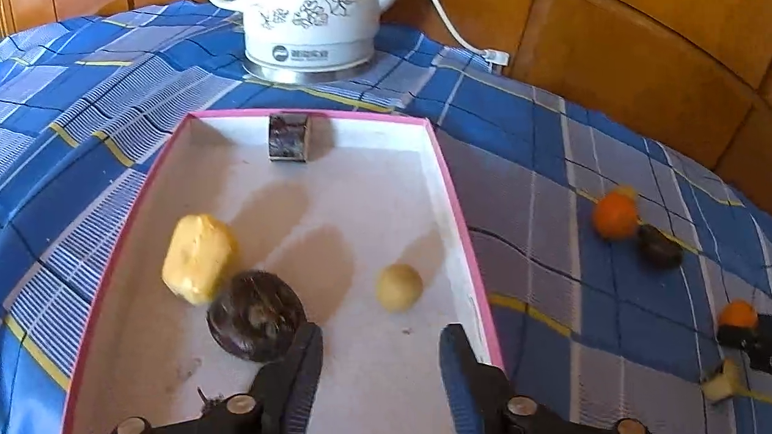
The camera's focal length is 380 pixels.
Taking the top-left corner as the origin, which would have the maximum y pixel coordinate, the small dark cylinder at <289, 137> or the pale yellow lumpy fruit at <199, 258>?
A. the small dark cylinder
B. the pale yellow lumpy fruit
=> B
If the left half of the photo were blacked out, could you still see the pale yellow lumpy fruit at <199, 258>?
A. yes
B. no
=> B
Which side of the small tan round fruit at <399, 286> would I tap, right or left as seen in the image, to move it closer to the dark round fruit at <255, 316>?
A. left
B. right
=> B
